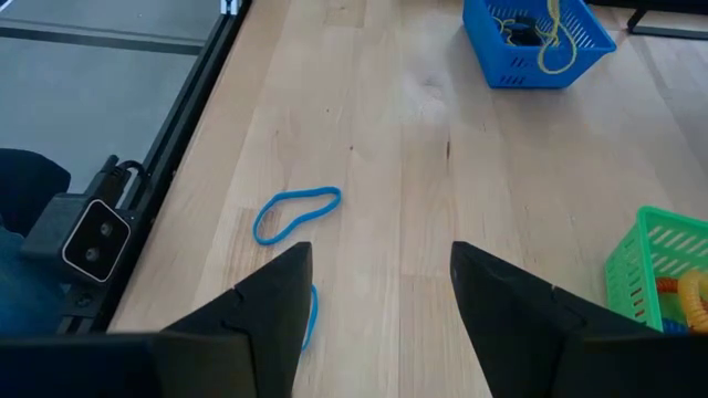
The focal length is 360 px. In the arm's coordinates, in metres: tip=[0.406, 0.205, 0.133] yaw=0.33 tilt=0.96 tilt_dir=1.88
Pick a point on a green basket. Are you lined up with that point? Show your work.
Green basket: at (662, 249)
Spot straight below the gripper: (363, 354)
Gap right in the image ~ 0.209 m
Gap up in the image ~ 0.064 m
Image right, in the arm's axes = (cos(yaw), sin(yaw)) = (cos(0.33), sin(0.33)) = (0.946, 0.324)
Image up, in the arm's axes = (-sin(yaw), cos(yaw)) = (-0.324, 0.946)
Move = gap right * image right + gap up * image up = 0.209 * (0.946, 0.324) + 0.064 * (-0.324, 0.946) = (0.177, 0.128) m
New position = tip + move = (0.406, 0.205) + (0.177, 0.128) = (0.583, 0.333) m
Distance to move = sqrt(0.177**2 + 0.128**2) = 0.218 m
Lined up (within 0.02 m)? 0.218 >= 0.02, so no
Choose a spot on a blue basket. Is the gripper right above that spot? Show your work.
Blue basket: at (510, 61)
Spot straight below the gripper: (363, 354)
Gap right in the image ~ 0.144 m
Gap up in the image ~ 0.253 m
Image right, in the arm's axes = (cos(yaw), sin(yaw)) = (cos(0.33), sin(0.33)) = (0.946, 0.324)
Image up, in the arm's axes = (-sin(yaw), cos(yaw)) = (-0.324, 0.946)
Move = gap right * image right + gap up * image up = 0.144 * (0.946, 0.324) + 0.253 * (-0.324, 0.946) = (0.054, 0.286) m
New position = tip + move = (0.406, 0.205) + (0.054, 0.286) = (0.460, 0.491) m
Distance to move = sqrt(0.054**2 + 0.286**2) = 0.291 m
Lined up (within 0.02 m)? 0.291 >= 0.02, so no
